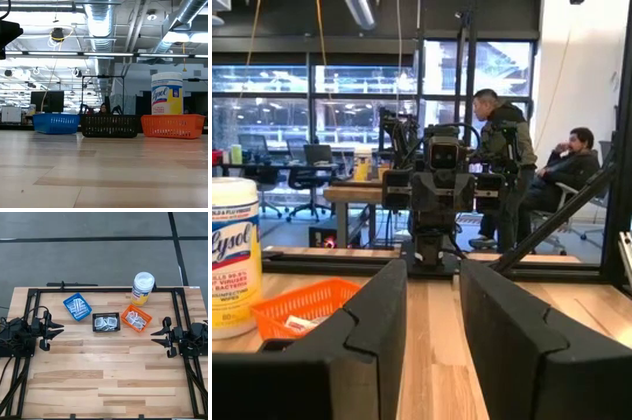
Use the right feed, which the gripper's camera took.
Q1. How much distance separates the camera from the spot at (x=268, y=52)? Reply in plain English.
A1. The spot at (x=268, y=52) sits about 4.5 m away.

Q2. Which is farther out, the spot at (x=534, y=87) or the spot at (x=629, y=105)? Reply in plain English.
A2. The spot at (x=534, y=87), by depth.

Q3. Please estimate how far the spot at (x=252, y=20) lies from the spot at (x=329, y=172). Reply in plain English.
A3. Somewhere around 2.1 m.

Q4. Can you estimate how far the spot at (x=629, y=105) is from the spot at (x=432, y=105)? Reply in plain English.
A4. About 4.0 m apart.

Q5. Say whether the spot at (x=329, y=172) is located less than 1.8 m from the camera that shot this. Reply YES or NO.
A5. NO.

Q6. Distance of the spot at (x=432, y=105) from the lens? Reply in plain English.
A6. Approximately 4.5 m.

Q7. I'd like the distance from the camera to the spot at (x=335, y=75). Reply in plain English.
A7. The spot at (x=335, y=75) sits about 4.6 m away.

